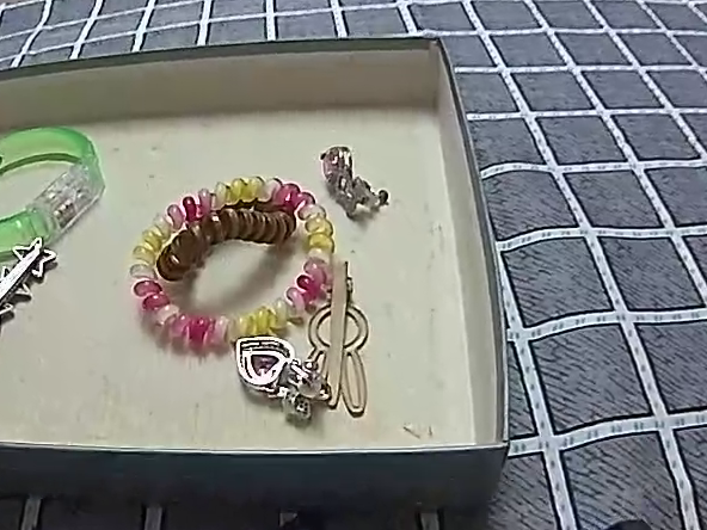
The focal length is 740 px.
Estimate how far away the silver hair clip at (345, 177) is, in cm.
29.8
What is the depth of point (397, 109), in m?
0.324
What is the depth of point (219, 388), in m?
0.231
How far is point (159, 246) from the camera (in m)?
0.250
